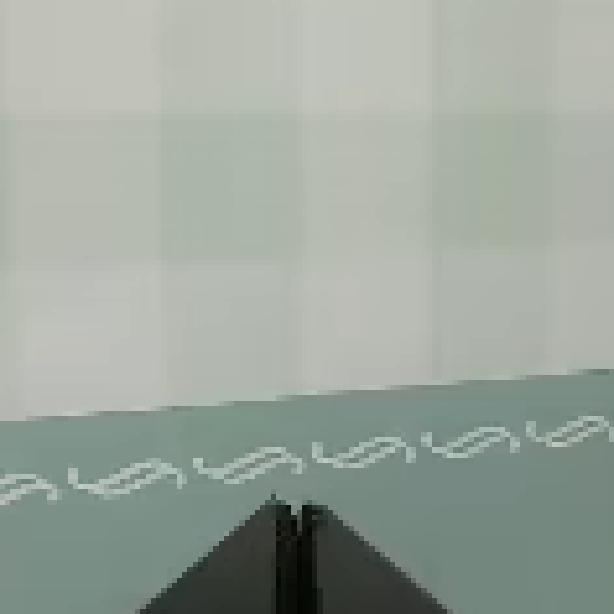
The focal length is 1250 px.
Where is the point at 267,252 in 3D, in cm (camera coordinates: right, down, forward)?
(-1.1, -1.5, 34.7)

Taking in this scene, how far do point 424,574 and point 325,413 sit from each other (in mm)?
62

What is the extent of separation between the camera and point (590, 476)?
39.2 cm

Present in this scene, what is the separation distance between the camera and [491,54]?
361 mm

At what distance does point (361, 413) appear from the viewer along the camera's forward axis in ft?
1.19

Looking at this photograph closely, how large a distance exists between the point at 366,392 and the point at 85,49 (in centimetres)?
12.4

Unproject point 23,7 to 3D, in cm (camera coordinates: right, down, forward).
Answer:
(-7.1, -7.5, 31.8)

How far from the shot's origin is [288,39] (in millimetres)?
341

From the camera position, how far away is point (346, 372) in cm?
36.0

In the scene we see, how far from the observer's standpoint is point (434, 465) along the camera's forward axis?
1.225ft

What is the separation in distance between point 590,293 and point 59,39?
0.571ft

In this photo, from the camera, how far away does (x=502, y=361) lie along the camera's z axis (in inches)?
14.80

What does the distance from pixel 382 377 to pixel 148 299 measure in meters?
0.07

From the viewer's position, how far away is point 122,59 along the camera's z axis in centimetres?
32.7

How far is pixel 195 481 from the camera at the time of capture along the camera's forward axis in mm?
349

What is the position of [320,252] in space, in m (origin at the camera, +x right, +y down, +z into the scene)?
(0.004, -0.015, 0.352)

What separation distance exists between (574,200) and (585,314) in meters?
0.04

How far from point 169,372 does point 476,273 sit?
0.10 meters
